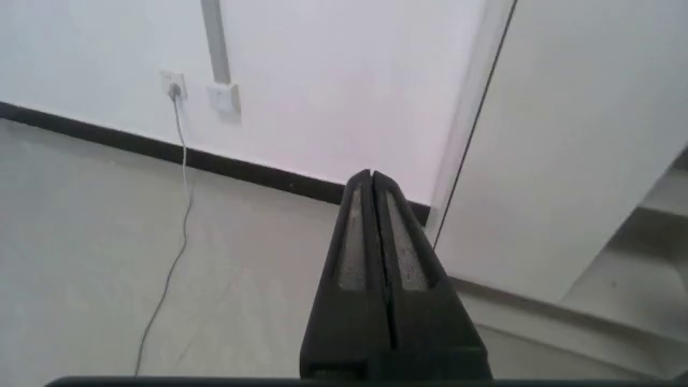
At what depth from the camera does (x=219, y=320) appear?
2.378 ft

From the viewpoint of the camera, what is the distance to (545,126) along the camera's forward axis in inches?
17.38

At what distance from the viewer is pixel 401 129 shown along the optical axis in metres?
0.783

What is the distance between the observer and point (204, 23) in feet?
2.446

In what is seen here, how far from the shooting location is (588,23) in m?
0.365

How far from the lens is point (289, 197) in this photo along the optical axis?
960mm

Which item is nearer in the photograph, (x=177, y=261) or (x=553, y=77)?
(x=553, y=77)

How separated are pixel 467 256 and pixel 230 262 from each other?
525mm

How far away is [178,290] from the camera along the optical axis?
770 millimetres

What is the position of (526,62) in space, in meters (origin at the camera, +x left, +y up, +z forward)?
(-0.211, 0.157, 0.402)

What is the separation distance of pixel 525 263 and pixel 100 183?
1.073 metres

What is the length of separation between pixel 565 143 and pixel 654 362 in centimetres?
58.4

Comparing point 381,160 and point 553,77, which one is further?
point 381,160

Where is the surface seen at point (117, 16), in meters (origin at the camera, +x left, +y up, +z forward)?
(0.527, 0.425, 0.811)

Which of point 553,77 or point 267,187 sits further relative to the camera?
point 267,187

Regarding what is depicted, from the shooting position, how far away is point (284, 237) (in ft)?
2.864

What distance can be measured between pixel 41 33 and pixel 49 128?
32.8cm

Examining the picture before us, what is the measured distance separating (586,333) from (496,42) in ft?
2.161

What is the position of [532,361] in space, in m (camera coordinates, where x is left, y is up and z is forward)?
(-0.381, -0.330, 0.701)

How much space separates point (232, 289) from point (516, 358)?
611 mm

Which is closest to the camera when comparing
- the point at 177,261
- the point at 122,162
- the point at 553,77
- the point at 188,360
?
the point at 553,77

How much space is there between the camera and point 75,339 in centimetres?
68.5

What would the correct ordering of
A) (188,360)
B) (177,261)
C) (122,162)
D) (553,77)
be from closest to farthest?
(553,77) < (188,360) < (177,261) < (122,162)
